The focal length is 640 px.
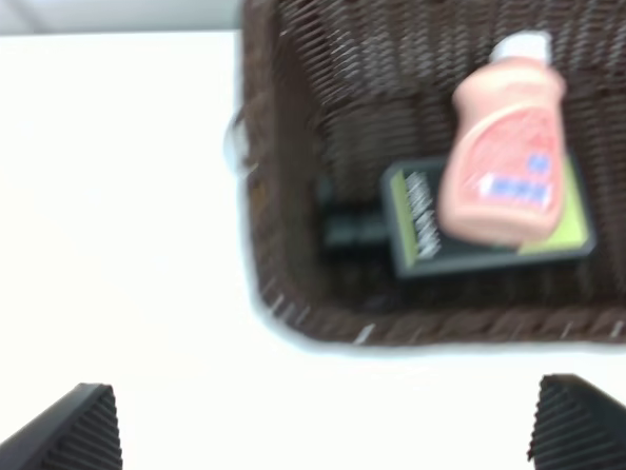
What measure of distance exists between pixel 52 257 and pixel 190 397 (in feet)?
0.39

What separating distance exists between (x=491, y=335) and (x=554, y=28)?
0.20 metres

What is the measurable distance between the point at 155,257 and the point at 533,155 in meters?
0.22

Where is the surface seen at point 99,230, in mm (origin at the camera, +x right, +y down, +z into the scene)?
(-130, -3, 392)

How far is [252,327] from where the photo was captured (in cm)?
38.1

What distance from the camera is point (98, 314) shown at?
38.3cm

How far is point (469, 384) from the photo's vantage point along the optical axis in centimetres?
37.2

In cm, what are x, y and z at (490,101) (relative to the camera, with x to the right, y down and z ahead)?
(9.3, -7.0, 34.0)

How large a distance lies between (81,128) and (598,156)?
12.58 inches

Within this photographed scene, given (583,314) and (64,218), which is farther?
(64,218)

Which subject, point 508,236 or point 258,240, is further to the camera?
point 508,236

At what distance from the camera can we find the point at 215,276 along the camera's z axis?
15.19 inches

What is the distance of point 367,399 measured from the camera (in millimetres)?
372

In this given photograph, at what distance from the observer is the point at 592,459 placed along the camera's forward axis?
100mm

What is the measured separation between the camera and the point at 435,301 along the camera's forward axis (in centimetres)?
37.8

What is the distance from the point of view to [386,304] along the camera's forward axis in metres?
0.38

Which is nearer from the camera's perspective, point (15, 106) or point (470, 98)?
point (470, 98)

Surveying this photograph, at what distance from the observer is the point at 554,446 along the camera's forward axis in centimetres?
11.3

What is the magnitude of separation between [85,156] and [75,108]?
1.28 inches

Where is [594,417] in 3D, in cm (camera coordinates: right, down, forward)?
(4.4, 2.8, 10.0)

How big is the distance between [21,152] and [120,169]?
63 millimetres

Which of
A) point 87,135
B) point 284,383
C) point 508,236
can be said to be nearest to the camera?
point 508,236

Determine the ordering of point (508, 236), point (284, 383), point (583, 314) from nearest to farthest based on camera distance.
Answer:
1. point (583, 314)
2. point (508, 236)
3. point (284, 383)
